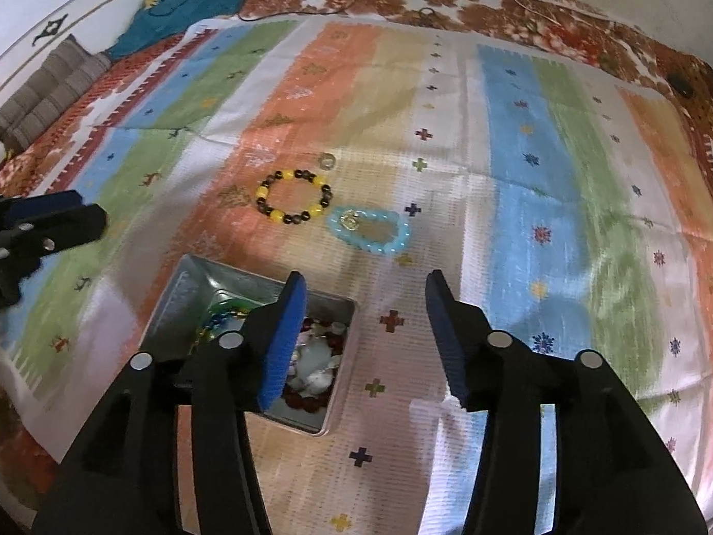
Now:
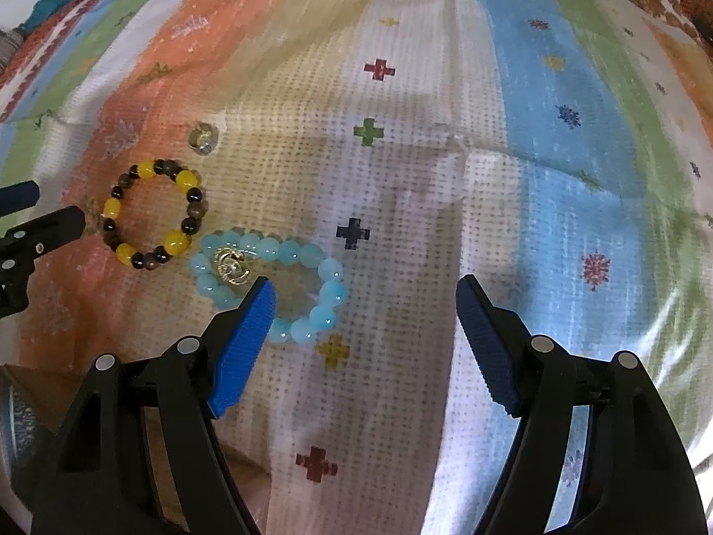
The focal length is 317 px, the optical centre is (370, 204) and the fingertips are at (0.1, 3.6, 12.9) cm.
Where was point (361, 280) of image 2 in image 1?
[417, 230]
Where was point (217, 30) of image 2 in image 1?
[320, 98]
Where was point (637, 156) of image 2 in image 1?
[576, 180]
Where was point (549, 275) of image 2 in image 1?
[512, 233]
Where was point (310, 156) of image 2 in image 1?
[390, 174]
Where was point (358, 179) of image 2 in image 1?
[414, 186]
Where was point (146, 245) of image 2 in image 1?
[291, 212]
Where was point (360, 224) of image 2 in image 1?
[416, 206]
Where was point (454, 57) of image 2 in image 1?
[464, 128]
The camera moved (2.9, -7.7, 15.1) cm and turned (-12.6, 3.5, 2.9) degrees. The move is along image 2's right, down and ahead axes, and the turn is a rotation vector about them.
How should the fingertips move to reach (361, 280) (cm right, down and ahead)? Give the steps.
In image 1: (417, 230)
Lens distortion: small
With the camera's turn undone = (417, 230) rotated by (12.6, -3.5, -2.9) degrees = (397, 158)
Shift in y = 158 - 280 = -122 px
Pixels from centre = 158 - 204 = -46 px
Depth = (focal length × move down - pixels from centre × move ahead) / shift = (317 × (-7.7) - (-46) × 15.1) / (-122) = (-2440.9 - (-694.6)) / (-122) = -1746.3 / (-122) = 14.3 cm
Right of the camera = (x - centre x) × depth / focal length = (361 - 370) × 14.3 / 317 = -0.4 cm
Down from the camera = (y - centre y) × depth / focal length = (280 - 204) × 14.3 / 317 = 3.4 cm
Offset = (right, down, depth) - fingertips = (-0.4, 3.4, 14.3) - (0.1, 3.6, 12.9) = (-0.5, -0.2, 1.4) cm
Would the fingertips close on that exact spot? maybe
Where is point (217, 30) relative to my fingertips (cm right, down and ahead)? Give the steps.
In image 1: (320, 98)
Lens distortion: too large to triangulate
Depth by eye ≈ 21.8 cm
Right of the camera ≈ -13.1 cm
Down from the camera ≈ -15.0 cm
Offset = (right, down, depth) - fingertips = (-13.1, -15.0, 21.8) - (0.1, 3.6, 12.9) = (-13.2, -18.6, 8.9) cm
Would the fingertips close on that exact spot? no
